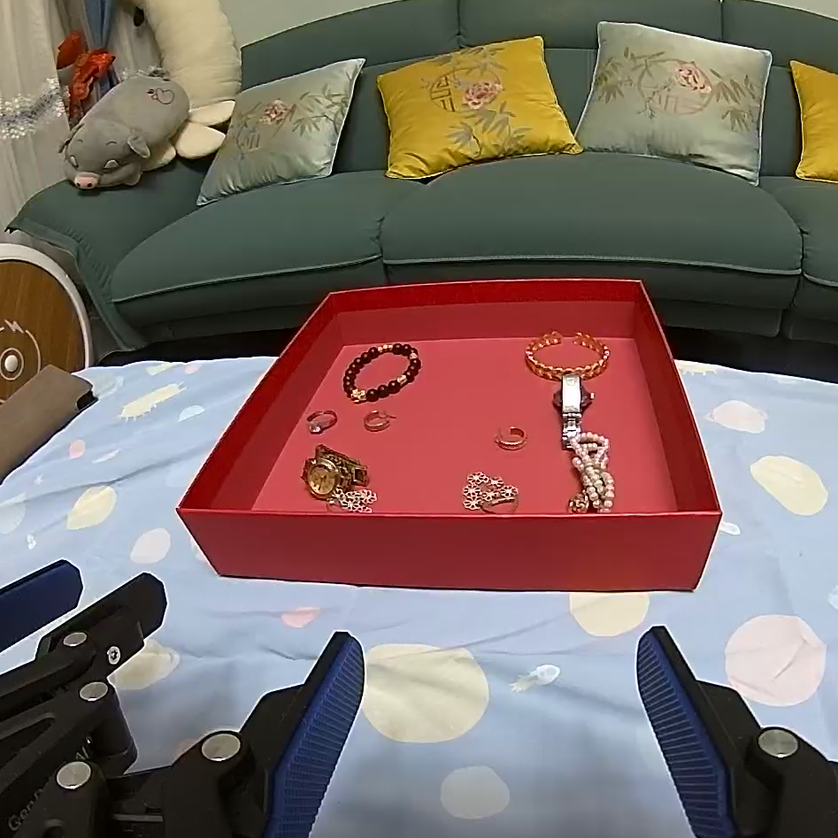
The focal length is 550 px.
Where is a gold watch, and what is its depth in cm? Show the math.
Pixel: (331, 472)
Edge pixels: (303, 480), (356, 460)
Size in the image = sqrt((356 - 303)**2 + (480 - 460)**2) = 57 px
Actual size ~ 3.2 cm
Distance = focal length * actual size / size in the image = 550 * 3.2 / 57 = 30.9 cm
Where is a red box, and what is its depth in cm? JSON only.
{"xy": [415, 540], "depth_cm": 21.9}
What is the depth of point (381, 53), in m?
1.099
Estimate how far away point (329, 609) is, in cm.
23.6
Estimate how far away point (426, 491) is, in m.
0.292
